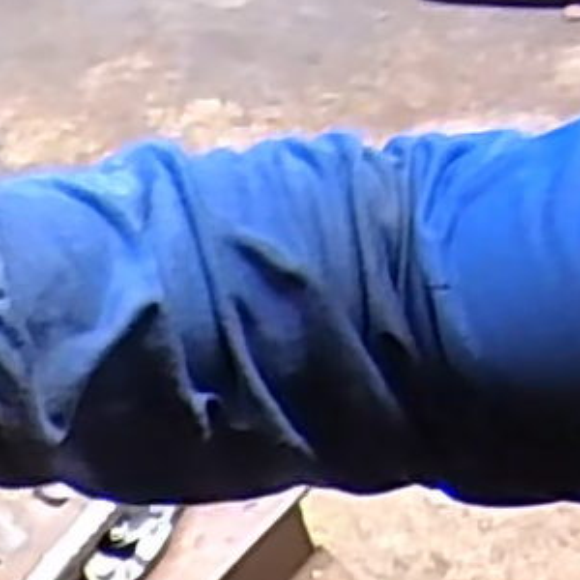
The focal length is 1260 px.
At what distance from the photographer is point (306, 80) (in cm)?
157.9

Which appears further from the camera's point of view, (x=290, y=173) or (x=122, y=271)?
(x=290, y=173)

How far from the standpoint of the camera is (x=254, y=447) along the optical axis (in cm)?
39.1

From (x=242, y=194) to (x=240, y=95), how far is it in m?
1.196

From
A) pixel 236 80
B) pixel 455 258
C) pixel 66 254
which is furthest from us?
pixel 236 80

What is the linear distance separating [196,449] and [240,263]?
5.9 cm

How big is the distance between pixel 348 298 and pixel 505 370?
5.3 centimetres

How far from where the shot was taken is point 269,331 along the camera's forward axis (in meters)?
0.381

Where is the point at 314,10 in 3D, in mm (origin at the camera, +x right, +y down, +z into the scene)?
(32, -365, 1659)

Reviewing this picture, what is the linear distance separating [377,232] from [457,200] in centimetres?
2.7

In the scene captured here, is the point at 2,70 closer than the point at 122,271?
No

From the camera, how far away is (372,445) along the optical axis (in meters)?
0.408

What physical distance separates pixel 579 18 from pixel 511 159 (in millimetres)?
1280

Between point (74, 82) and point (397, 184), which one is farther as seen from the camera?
point (74, 82)

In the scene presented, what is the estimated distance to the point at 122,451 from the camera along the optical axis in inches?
14.73

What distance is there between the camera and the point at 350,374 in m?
0.393

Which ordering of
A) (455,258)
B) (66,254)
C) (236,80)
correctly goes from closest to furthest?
(66,254) < (455,258) < (236,80)

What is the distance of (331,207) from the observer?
0.398 m

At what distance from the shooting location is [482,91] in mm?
1534

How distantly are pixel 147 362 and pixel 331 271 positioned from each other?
0.064 metres

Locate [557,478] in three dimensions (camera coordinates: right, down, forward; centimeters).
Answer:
(9.2, 6.5, 42.8)

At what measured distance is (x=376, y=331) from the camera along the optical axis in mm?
394

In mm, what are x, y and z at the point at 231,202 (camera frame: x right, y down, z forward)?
(-18, -27, 386)
